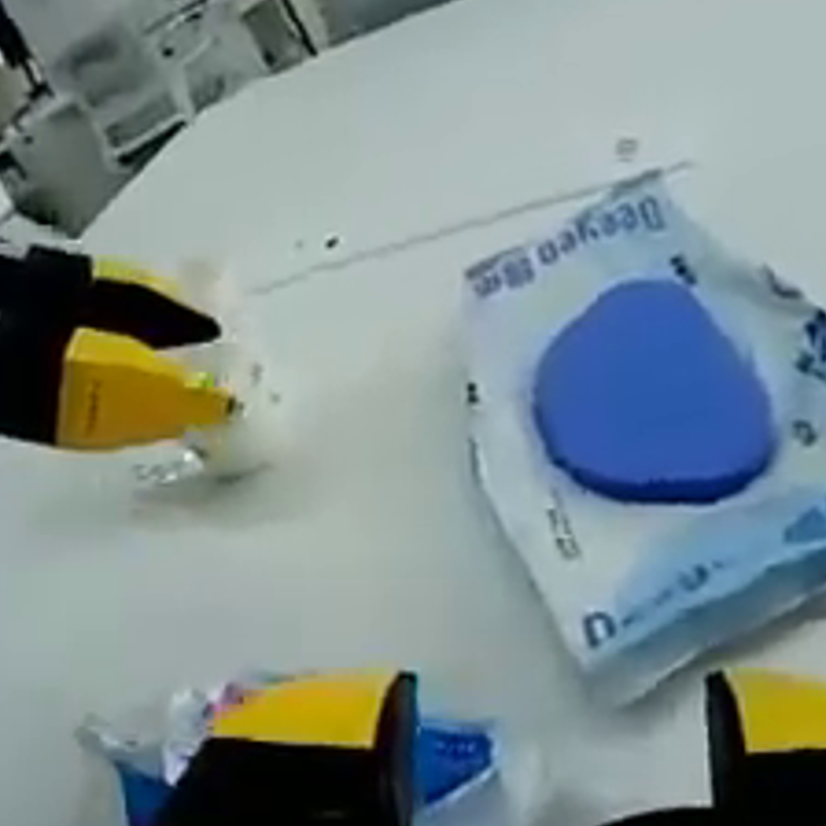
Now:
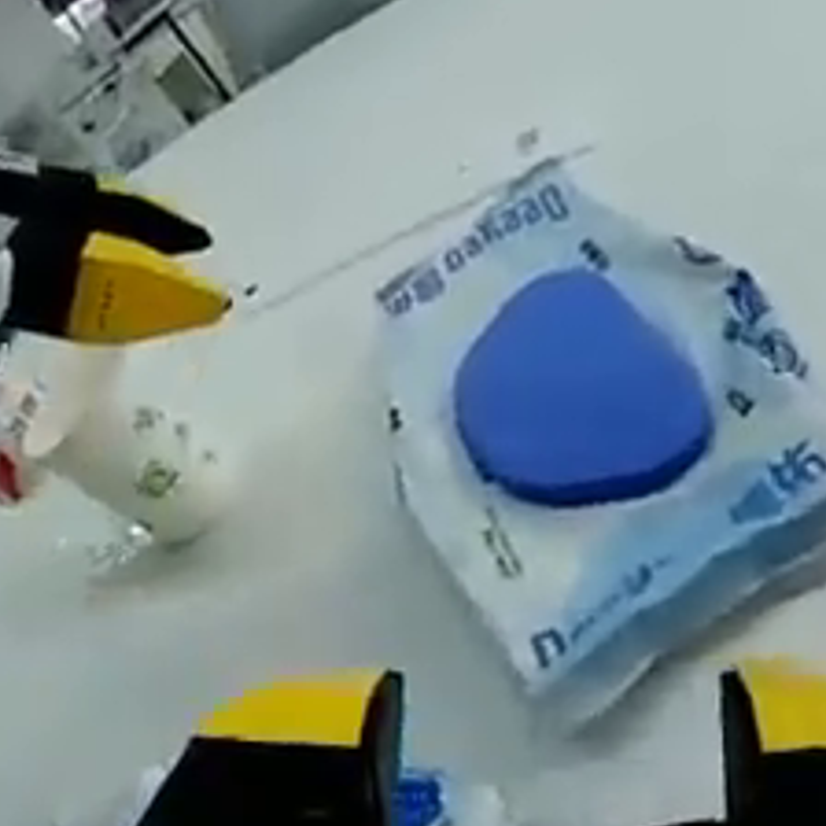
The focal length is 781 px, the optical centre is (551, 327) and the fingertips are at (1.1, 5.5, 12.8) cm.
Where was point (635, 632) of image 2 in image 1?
[684, 626]
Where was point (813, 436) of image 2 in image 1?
out of view
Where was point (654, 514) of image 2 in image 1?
[712, 522]
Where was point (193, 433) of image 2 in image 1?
[263, 373]
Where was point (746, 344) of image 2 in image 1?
[817, 378]
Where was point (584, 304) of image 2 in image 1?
[668, 314]
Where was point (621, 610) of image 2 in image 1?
[673, 604]
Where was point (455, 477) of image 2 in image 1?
[526, 457]
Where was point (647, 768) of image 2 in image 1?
[684, 746]
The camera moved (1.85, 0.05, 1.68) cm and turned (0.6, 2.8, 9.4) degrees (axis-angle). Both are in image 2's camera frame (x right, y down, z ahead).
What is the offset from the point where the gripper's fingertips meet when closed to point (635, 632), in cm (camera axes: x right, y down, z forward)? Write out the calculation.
Same point in image 1: (684, 626)
Lens distortion: too large to triangulate
Depth ≈ 17.7 cm
Right of the camera ≈ 2.0 cm
Down from the camera ≈ 7.3 cm
From the fingertips = (right, down, depth) - fingertips = (2.0, 7.3, 17.7) - (1.1, 5.5, 12.8) = (0.9, 1.8, 4.9) cm
Between the fingers? no
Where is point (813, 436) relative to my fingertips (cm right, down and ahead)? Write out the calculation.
Same point in image 1: out of view, so can't triangulate
Depth ≈ 19.9 cm
Right of the camera ≈ 7.0 cm
Down from the camera ≈ 2.9 cm
From the fingertips = (right, down, depth) - fingertips = (7.0, 2.9, 19.9) - (1.1, 5.5, 12.8) = (5.9, -2.6, 7.1) cm
Between the fingers? no
